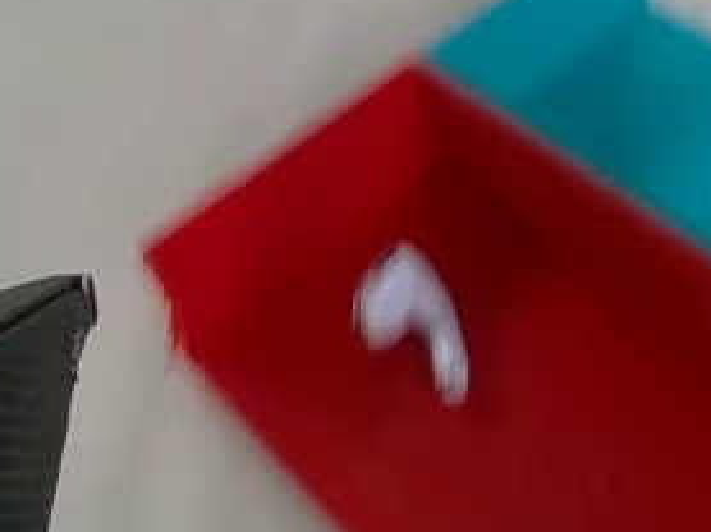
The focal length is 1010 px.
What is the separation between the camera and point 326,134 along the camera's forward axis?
8.12 inches

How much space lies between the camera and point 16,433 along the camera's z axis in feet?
0.268

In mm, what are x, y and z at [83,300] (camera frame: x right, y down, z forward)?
(-26, 3, 98)

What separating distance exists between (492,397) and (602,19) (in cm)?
10.7

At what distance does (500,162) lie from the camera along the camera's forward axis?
8.48 inches

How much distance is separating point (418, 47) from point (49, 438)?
0.193m

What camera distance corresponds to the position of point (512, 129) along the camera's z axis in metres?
0.205

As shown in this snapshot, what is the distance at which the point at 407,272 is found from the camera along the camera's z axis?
0.673ft

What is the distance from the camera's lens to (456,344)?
0.204m

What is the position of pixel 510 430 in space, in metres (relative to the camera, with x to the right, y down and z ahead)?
(0.031, 0.032, 0.198)

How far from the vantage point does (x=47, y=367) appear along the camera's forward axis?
0.293ft

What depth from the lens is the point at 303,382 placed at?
21.2 cm

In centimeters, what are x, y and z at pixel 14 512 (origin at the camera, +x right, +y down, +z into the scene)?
(-2.7, 2.0, 8.1)

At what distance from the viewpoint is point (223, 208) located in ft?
0.656
